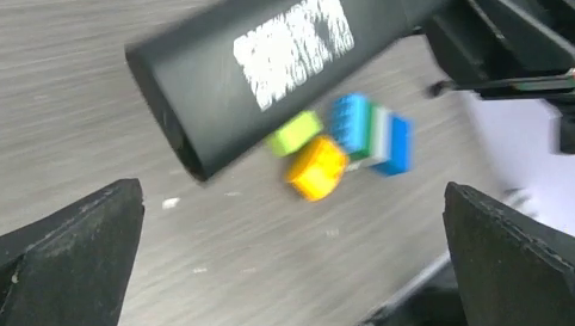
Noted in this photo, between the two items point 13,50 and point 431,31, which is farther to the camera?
point 13,50

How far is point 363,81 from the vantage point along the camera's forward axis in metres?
0.64

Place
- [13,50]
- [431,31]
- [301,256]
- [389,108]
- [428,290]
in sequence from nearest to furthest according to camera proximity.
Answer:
[431,31] → [13,50] → [301,256] → [428,290] → [389,108]

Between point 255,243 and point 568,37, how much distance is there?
345mm

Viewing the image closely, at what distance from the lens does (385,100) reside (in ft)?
2.15

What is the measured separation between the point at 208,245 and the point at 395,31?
332 millimetres

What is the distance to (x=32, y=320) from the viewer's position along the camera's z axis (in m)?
0.09

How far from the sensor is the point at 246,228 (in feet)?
1.60

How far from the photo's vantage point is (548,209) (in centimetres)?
78.6

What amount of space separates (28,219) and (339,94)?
0.36 meters

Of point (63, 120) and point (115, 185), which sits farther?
point (63, 120)

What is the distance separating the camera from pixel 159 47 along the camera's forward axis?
12.0 centimetres

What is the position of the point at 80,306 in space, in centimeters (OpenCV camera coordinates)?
(-4.4, 3.0, 11.2)

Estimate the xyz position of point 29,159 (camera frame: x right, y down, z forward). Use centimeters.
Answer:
(-19.0, -0.3, 38.3)

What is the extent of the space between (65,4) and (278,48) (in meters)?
0.35

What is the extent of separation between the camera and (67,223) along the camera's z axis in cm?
11.0

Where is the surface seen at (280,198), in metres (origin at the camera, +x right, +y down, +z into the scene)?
(-0.006, 0.035, 0.519)

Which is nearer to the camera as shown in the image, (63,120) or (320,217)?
(63,120)

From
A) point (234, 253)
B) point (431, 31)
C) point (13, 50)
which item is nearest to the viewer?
point (431, 31)

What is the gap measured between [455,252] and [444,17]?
104mm

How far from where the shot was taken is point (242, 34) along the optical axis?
0.428 ft

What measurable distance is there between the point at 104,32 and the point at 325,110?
0.25 metres

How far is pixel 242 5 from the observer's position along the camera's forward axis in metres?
0.13
